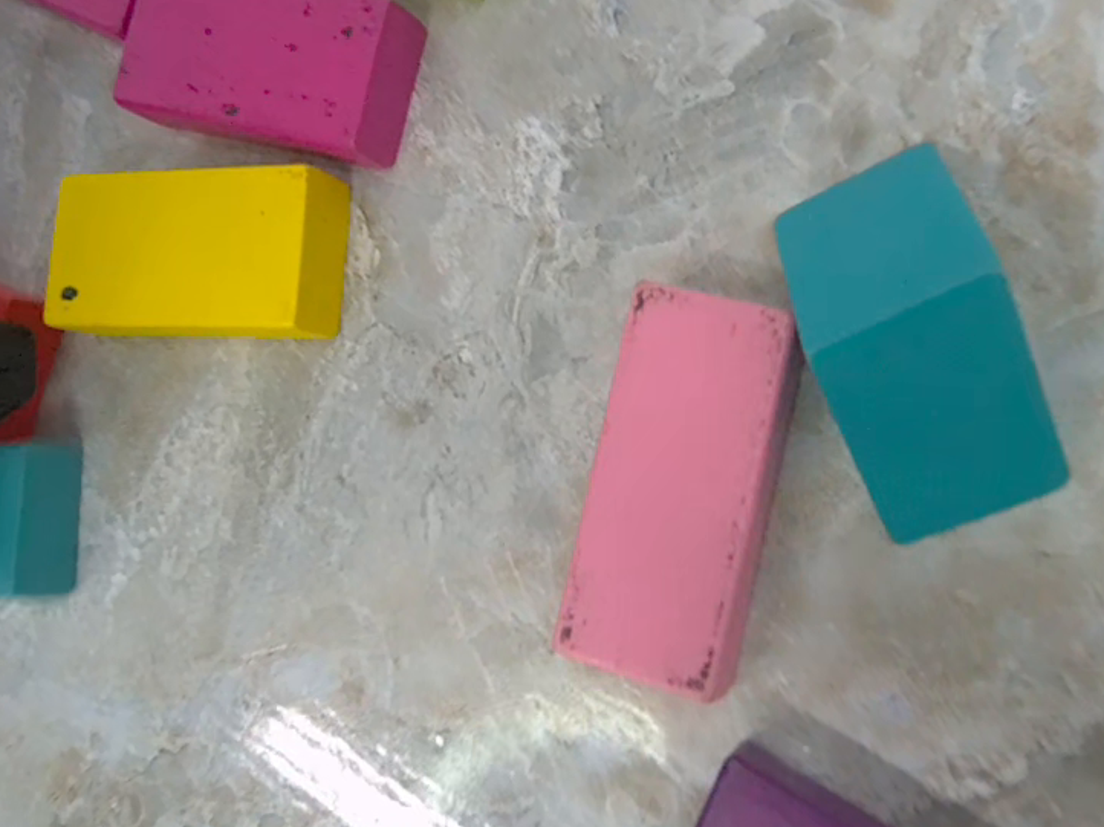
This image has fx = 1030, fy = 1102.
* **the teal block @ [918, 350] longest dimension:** 5.7 cm
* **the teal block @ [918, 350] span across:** 3.0 cm
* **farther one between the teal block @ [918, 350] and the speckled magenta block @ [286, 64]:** the speckled magenta block
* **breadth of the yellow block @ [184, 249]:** 3.1 cm
